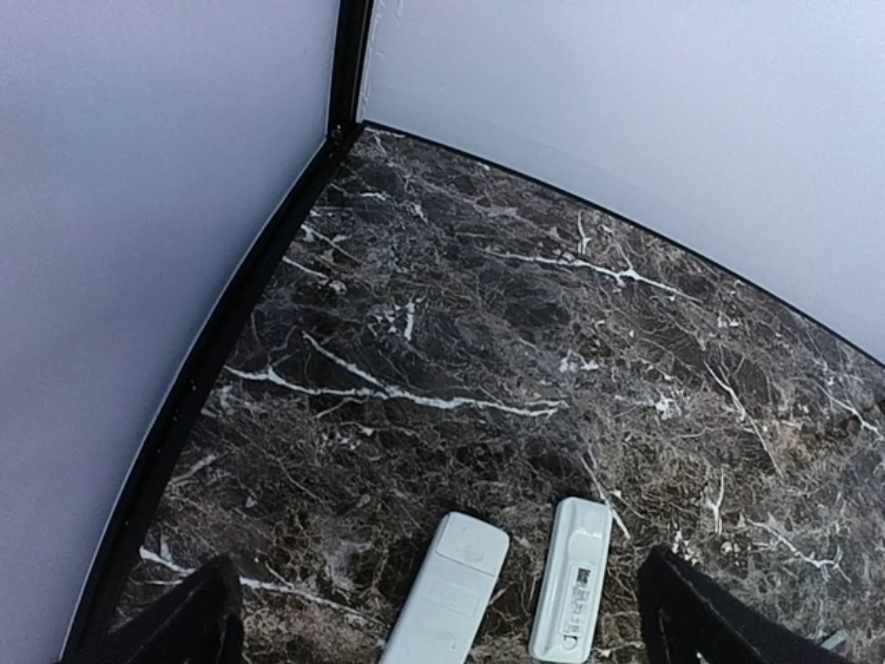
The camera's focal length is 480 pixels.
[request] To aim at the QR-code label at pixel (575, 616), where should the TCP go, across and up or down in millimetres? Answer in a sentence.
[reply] You'd go 104 millimetres right and 223 millimetres down.
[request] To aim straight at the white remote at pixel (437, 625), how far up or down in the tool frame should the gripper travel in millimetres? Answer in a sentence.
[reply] I'd say 209 millimetres down.
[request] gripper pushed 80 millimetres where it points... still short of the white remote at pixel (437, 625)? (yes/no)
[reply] Yes
